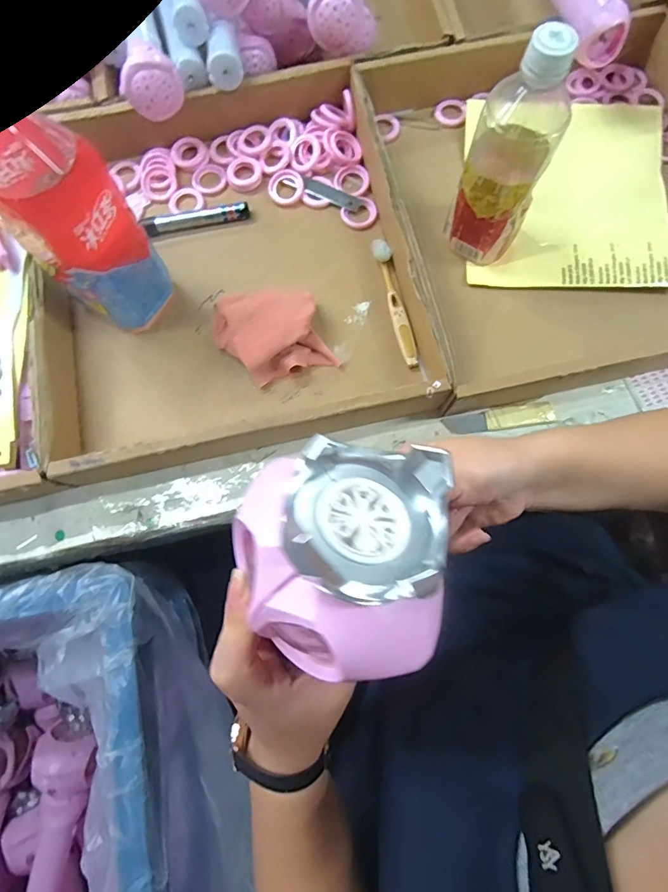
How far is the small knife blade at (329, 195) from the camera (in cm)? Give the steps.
Edge pixels: (301, 179), (366, 208)
Real size across the line of sight ≈ 7.5 cm
Size in pixels = sqrt((366 - 301)^2 + (208 - 179)^2) = 71 px
Focal length ≈ 450 px
Distance from the camera = focal length * real size / size in pixels = 450 * 7.5 / 71 = 47.5 cm
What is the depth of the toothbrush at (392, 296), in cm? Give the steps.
Edge pixels: (378, 239), (414, 369)
Real size across the line of sight ≈ 13.3 cm
Size in pixels = sqrt((414 - 378)^2 + (369 - 239)^2) = 135 px
Distance from the camera = focal length * real size / size in pixels = 450 * 13.3 / 135 = 44.3 cm
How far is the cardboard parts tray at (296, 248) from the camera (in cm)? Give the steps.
Edge pixels: (47, 456), (449, 375)
Real size across the line of sight ≈ 39.6 cm
Size in pixels = sqrt((449 - 47)^2 + (456 - 375)^2) = 410 px
Distance from the camera = focal length * real size / size in pixels = 450 * 39.6 / 410 = 43.5 cm
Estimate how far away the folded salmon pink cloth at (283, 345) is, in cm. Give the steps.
Edge pixels: (213, 337), (316, 306)
Real size across the line of sight ≈ 10.3 cm
Size in pixels = sqrt((316 - 213)^2 + (337 - 306)^2) = 108 px
Distance from the camera = focal length * real size / size in pixels = 450 * 10.3 / 108 = 42.9 cm
